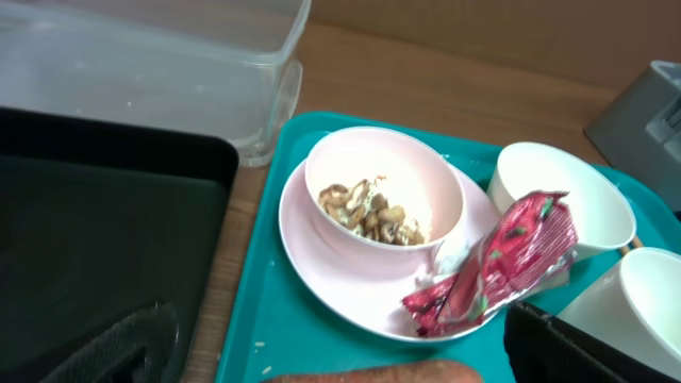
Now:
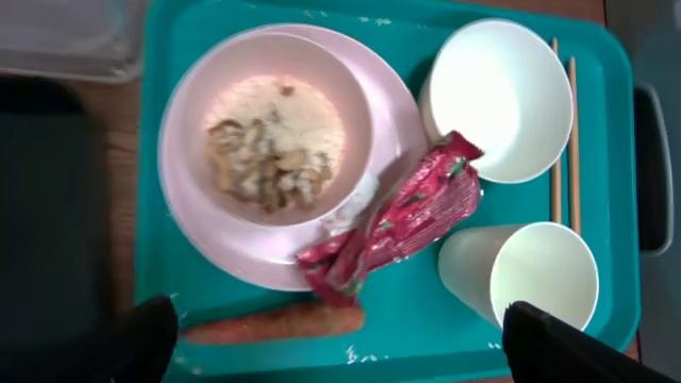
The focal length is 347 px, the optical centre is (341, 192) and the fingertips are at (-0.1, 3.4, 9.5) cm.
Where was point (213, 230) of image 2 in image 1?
[316, 272]
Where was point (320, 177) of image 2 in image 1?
[415, 236]
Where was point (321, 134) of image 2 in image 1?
[412, 208]
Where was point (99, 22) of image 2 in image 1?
[252, 125]
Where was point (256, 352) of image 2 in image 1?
out of view
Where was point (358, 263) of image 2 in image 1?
[474, 295]
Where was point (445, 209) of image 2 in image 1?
[549, 242]
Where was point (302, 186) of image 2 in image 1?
[401, 239]
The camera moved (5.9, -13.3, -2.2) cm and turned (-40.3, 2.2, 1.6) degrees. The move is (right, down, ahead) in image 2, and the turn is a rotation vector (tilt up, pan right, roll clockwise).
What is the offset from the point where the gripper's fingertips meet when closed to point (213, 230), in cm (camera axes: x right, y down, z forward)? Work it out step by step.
In image 1: (316, 272)
Lens distortion: small
With the camera's turn undone = (316, 272) rotated by (40.3, -2.2, -1.6) degrees = (298, 14)
Shift in y = 14 − 230 = -216 px
Pixels from centre = 14 − 192 = -178 px
Depth = (focal length × move down − pixels from centre × move ahead) ÷ shift = (347 × (-13.3) − (-178) × (-2.2)) ÷ (-216) = (-4615.1 − 391.6) ÷ (-216) = -5006.7 ÷ (-216) = 23.2 cm
Right of the camera = (x − centre x) × depth ÷ focal length = (213 − 341) × 23.2 ÷ 347 = -8.6 cm
Down from the camera = (y − centre y) × depth ÷ focal length = (230 − 192) × 23.2 ÷ 347 = 2.5 cm
From the fingertips = (right, down, depth) − fingertips = (-8.6, 2.5, 23.2) − (-0.1, 3.4, 9.5) = (-8.5, -0.9, 13.7) cm
If I closed now, would that point be between the fingertips? no
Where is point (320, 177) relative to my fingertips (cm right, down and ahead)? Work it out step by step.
In image 1: (415, 236)
Lens distortion: small
With the camera's turn undone = (415, 236) rotated by (40.3, -2.2, -1.6) degrees = (410, -36)
Shift in y = -36 − 177 = -213 px
Pixels from centre = -36 − 192 = -228 px
Depth = (focal length × move down − pixels from centre × move ahead) ÷ shift = (347 × (-13.3) − (-228) × (-2.2)) ÷ (-213) = (-4615.1 − 501.6) ÷ (-213) = -5116.7 ÷ (-213) = 24.0 cm
Right of the camera = (x − centre x) × depth ÷ focal length = (320 − 341) × 24.0 ÷ 347 = -1.5 cm
Down from the camera = (y − centre y) × depth ÷ focal length = (177 − 192) × 24.0 ÷ 347 = -1.0 cm
From the fingertips = (right, down, depth) − fingertips = (-1.5, -1.0, 24.0) − (-0.1, 3.4, 9.5) = (-1.4, -4.4, 14.5) cm
If I closed now, would that point be between the fingertips? no
